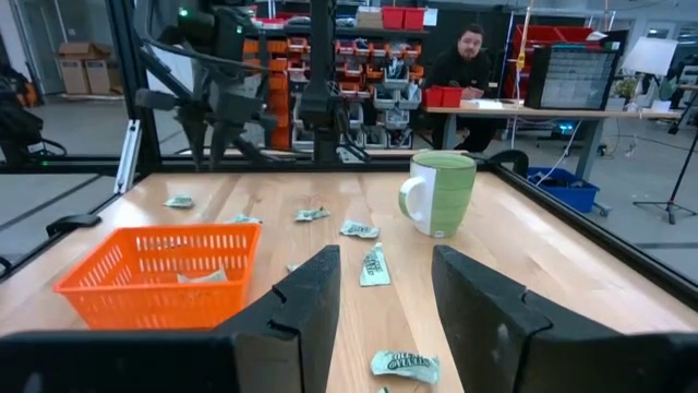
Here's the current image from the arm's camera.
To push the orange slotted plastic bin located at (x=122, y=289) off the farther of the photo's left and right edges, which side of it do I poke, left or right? left
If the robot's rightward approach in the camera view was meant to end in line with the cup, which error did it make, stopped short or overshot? stopped short
